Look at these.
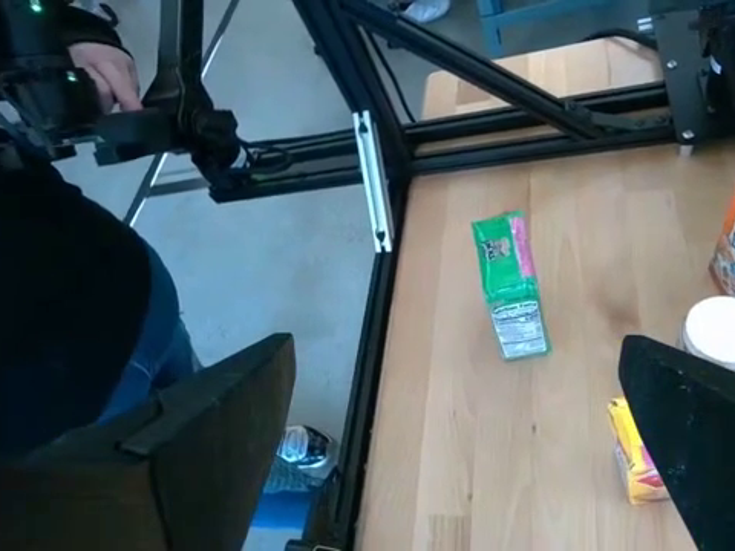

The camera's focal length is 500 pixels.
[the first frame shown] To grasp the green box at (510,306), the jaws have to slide right.
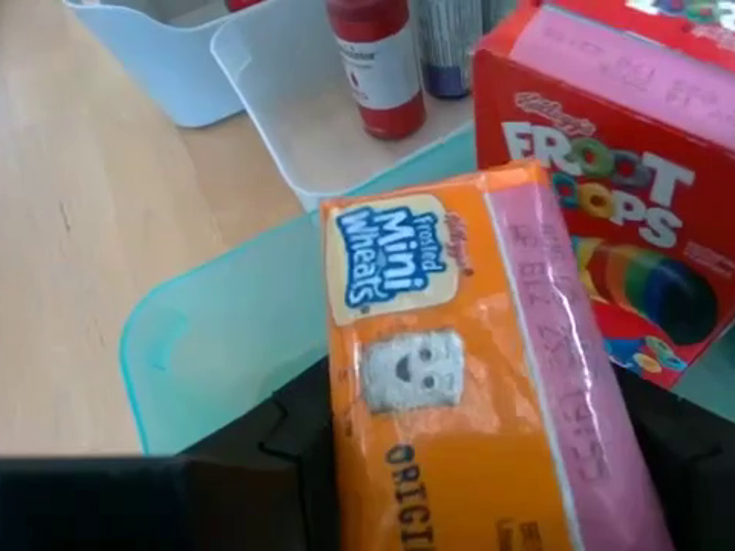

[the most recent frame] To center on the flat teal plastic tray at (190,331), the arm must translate left.
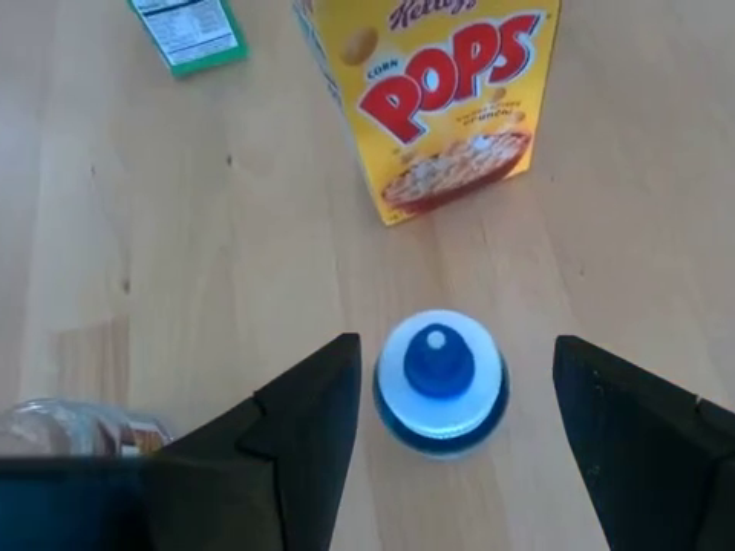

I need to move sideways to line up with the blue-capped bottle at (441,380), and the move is 5 millimeters to the left.
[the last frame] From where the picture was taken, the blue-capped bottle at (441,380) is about 104 millimeters away.
